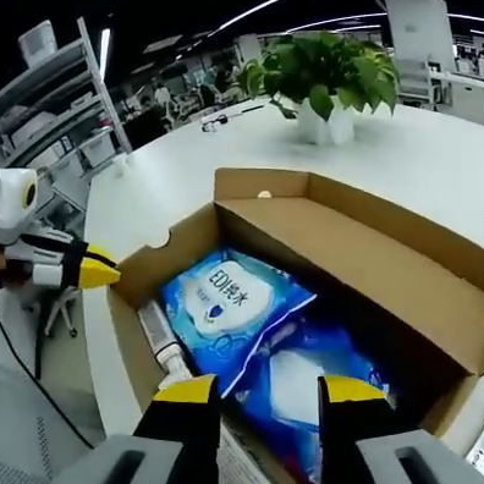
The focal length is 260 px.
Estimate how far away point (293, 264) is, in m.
0.203
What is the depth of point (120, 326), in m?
0.194
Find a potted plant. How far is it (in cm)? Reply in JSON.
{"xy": [330, 73], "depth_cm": 40.8}
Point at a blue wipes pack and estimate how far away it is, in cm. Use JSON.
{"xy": [232, 296], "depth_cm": 22.5}
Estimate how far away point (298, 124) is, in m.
0.581
